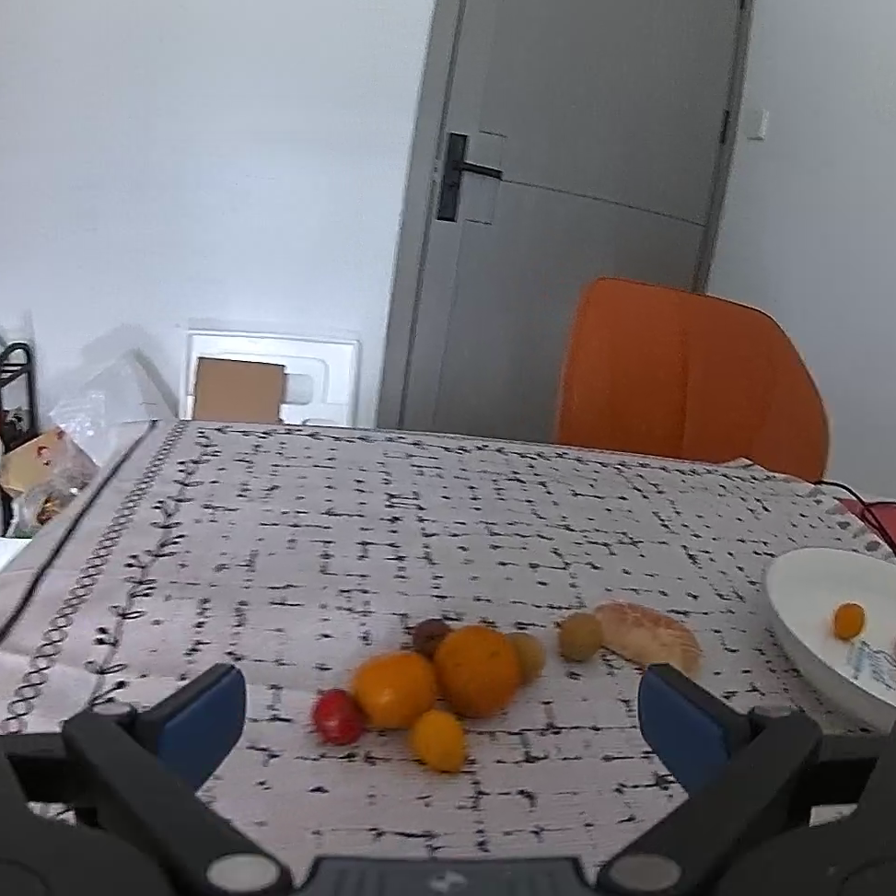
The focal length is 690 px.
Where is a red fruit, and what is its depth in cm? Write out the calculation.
Position in the image: (337, 715)
Endpoints: (322, 693), (353, 743)
Span in pixels = sqrt((353 - 322)^2 + (743 - 693)^2) = 59 px
True span ≈ 2.5 cm
Distance from the camera = focal length * true span / span in pixels = 690 * 2.5 / 59 = 29.2 cm
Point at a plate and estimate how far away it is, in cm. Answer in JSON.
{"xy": [808, 583], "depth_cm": 43.3}
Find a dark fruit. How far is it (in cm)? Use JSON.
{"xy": [429, 633], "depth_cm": 34.2}
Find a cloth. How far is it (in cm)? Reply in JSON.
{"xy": [291, 553], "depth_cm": 41.8}
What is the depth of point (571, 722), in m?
0.32
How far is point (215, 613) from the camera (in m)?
0.35
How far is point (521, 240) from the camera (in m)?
1.72
